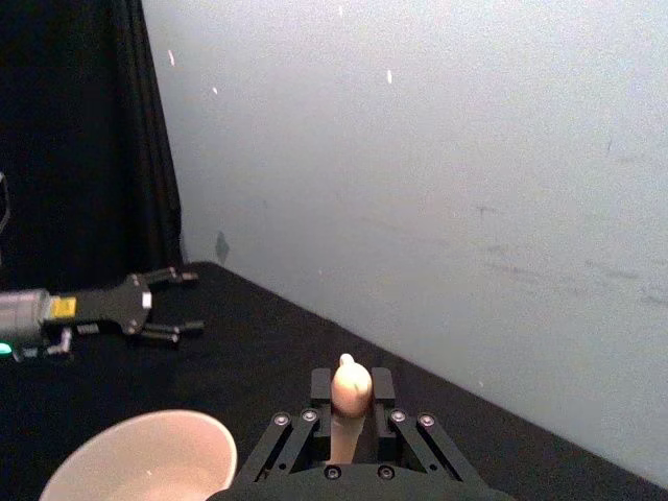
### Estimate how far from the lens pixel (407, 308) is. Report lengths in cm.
54.0 centimetres

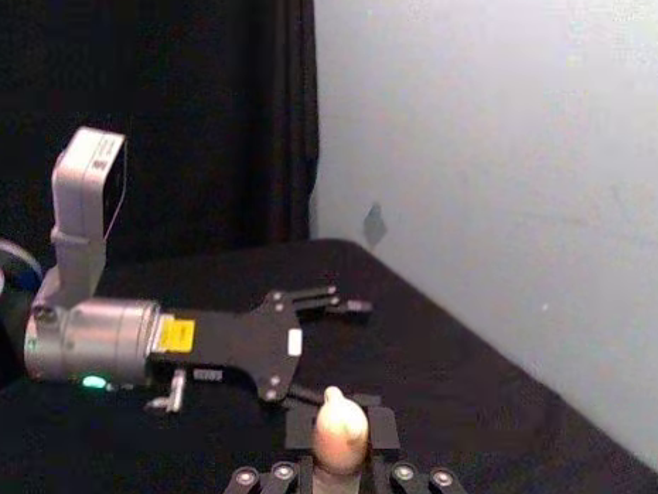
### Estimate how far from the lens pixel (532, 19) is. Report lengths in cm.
50.3 centimetres

